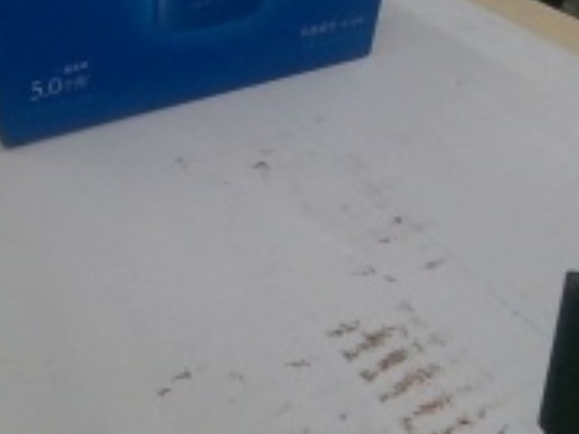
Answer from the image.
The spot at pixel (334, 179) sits 26.4 cm from the camera.
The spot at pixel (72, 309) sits 20.9 cm from the camera.
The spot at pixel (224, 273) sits 22.4 cm from the camera.
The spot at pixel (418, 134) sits 29.0 cm from the camera.
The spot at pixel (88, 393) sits 18.5 cm from the camera.
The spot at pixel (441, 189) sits 26.3 cm from the camera.
